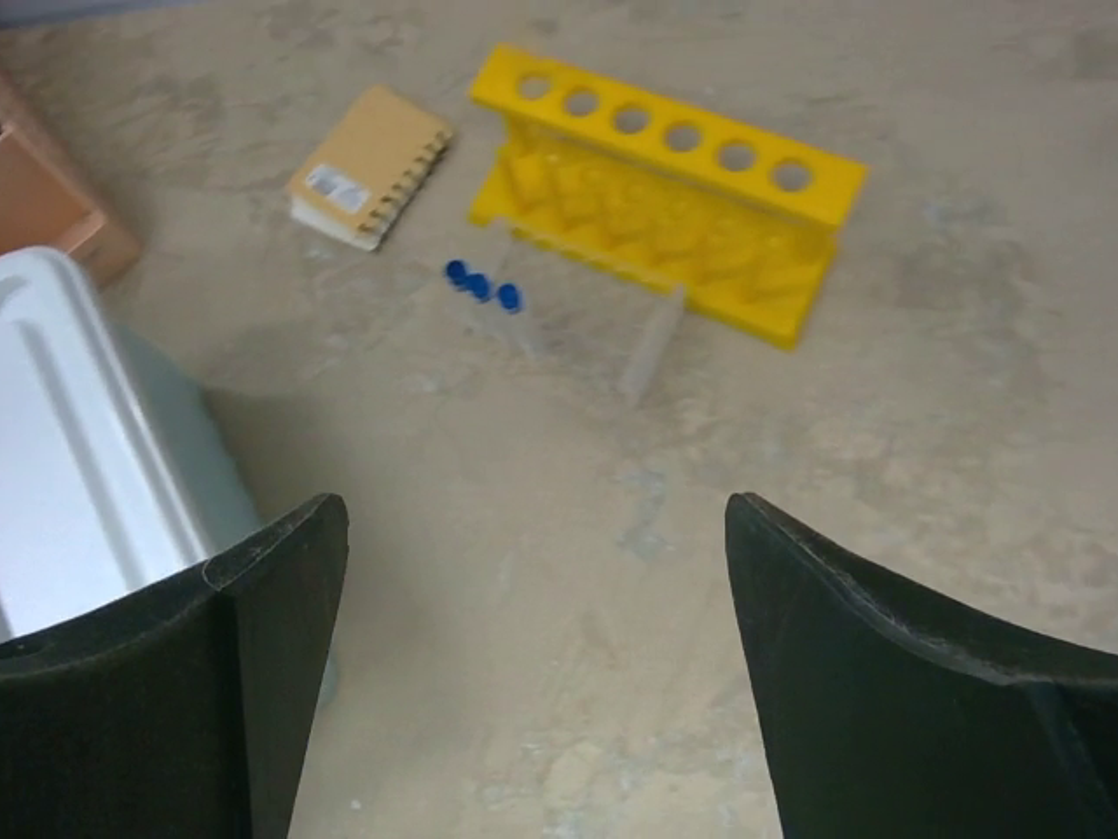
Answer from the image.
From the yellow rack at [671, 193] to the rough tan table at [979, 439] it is 23.3 centimeters.
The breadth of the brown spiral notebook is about 11.4 centimeters.
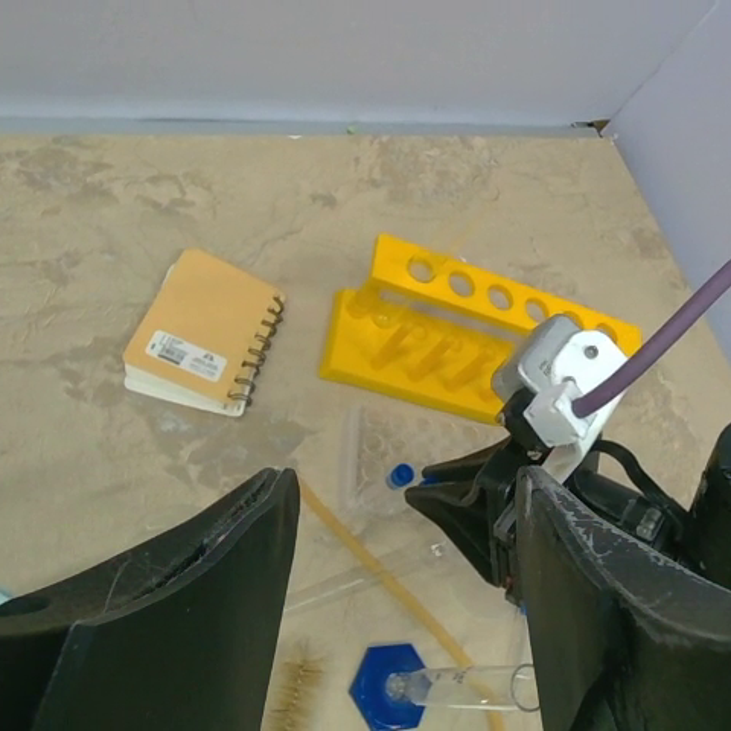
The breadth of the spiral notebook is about 8.4 centimeters.
